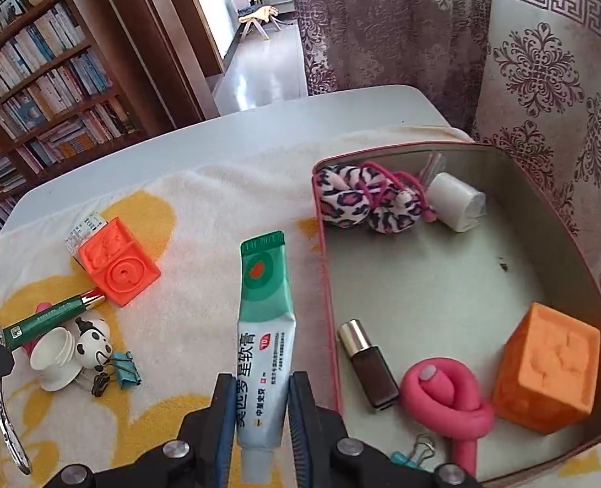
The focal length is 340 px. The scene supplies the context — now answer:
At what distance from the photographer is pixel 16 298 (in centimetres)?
32.4

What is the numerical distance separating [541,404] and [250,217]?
0.933ft

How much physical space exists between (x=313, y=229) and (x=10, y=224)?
58.9 centimetres

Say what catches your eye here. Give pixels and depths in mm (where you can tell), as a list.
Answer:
- red tin (442, 274): 245 mm
- pink knotted roller (442, 400): 169 mm
- spotted scrunchie (369, 197): 252 mm
- small brown bottle (369, 363): 193 mm
- teal binder clip (126, 368): 225 mm
- orange foam cube (548, 368)

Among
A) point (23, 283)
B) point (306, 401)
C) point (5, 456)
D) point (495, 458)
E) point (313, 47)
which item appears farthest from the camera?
point (313, 47)

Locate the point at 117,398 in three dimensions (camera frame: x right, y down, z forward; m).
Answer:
(-0.145, 0.120, 0.220)

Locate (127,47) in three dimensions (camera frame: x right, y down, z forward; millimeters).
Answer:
(-670, -856, 1102)

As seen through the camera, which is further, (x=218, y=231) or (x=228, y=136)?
(x=228, y=136)

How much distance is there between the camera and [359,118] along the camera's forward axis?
0.42 meters

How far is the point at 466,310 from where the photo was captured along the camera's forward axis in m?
0.22

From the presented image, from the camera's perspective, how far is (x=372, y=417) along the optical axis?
7.33 inches

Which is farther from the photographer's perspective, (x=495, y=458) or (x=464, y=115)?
(x=464, y=115)

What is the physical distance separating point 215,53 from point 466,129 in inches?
92.15

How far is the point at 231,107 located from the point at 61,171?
44.01 inches

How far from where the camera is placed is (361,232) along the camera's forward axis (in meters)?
0.28

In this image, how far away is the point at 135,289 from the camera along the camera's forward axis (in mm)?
283

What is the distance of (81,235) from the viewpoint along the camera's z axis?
297mm

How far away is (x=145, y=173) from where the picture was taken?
0.44 metres
